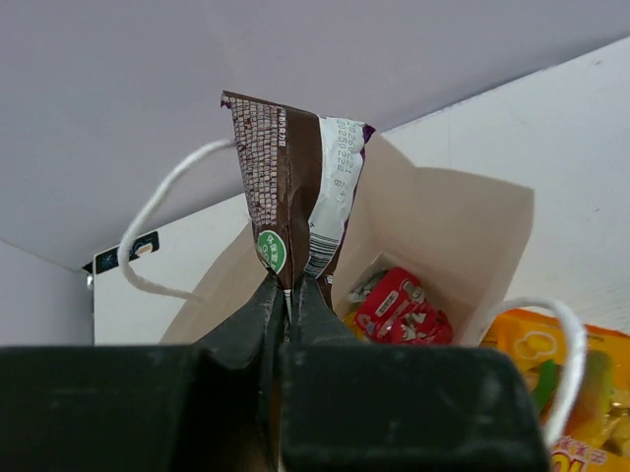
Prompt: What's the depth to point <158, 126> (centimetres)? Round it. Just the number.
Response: 44

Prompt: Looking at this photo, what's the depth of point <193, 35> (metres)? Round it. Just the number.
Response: 0.37

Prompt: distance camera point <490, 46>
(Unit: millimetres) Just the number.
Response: 479

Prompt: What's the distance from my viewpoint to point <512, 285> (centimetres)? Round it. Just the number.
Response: 42

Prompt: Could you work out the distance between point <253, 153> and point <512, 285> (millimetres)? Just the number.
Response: 392

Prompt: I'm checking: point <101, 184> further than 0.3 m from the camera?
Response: yes

